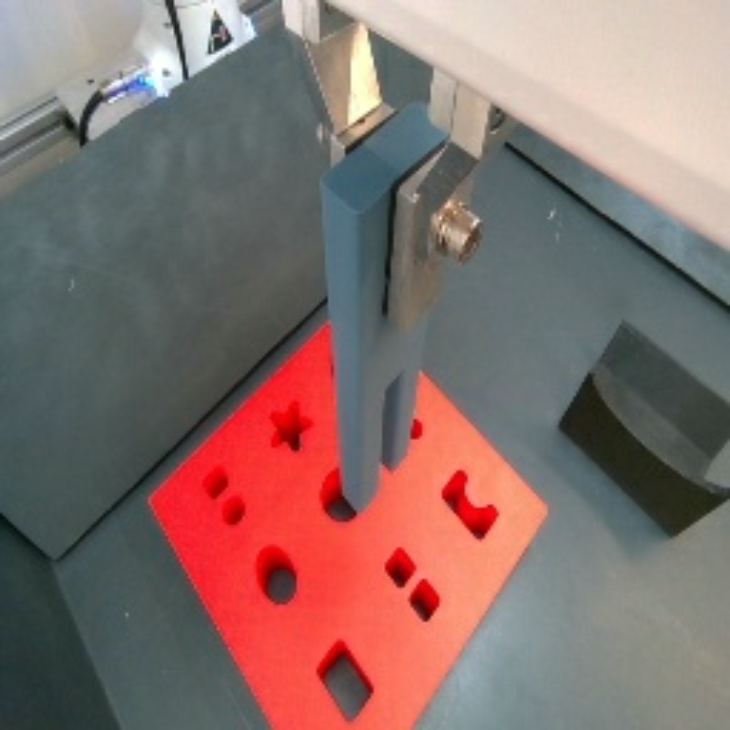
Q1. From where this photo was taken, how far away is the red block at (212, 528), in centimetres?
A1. 35.0 cm

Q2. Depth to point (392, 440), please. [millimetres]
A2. 223 mm

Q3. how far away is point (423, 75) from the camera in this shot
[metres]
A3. 0.533 m

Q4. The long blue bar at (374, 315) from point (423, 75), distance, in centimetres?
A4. 46.7 cm

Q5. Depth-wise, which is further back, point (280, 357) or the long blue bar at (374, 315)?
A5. point (280, 357)

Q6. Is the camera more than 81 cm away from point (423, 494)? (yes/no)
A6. no

